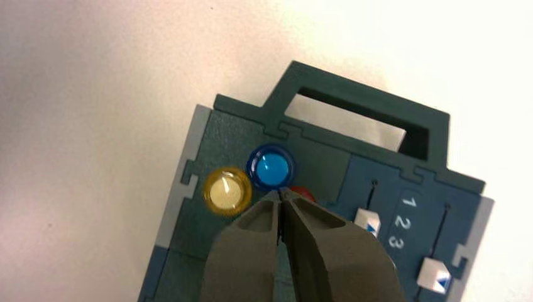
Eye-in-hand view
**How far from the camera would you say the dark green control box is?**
Depth: 18.4 centimeters.

